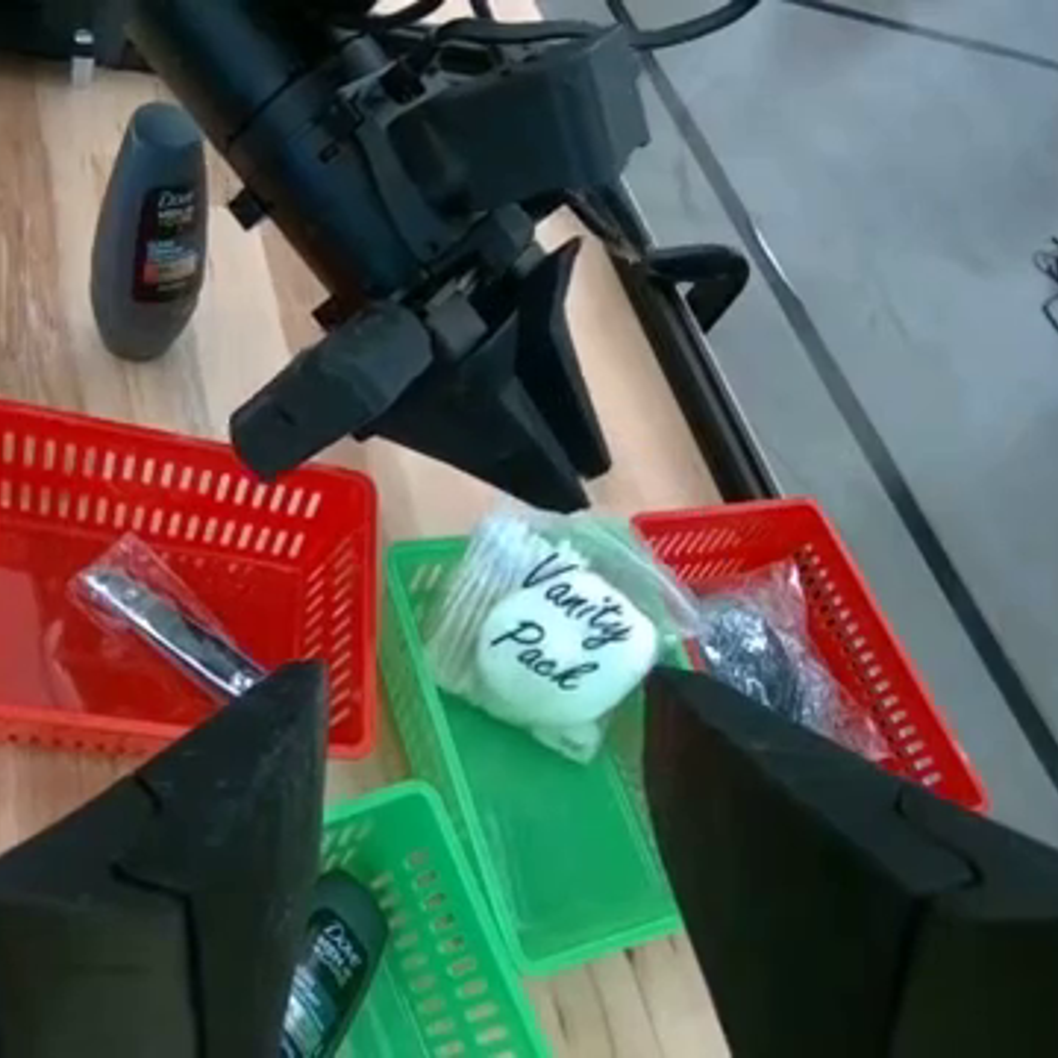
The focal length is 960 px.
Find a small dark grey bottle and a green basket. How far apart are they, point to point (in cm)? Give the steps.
Small dark grey bottle: pixel (148, 236), depth ≈ 37.3 cm
Green basket: pixel (448, 1009), depth ≈ 30.2 cm
Gap across the image ≈ 29.1 cm
Depth gap = 37.3 − 30.2 = 7.1 cm
Distance = √(gap across the image² + depth gap²) = √(29.1² + 7.1²) = 30.0 cm
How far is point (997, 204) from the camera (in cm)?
310.8
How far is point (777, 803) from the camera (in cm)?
7.5
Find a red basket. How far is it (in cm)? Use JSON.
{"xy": [51, 483], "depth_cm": 35.2}
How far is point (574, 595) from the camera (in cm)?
35.7
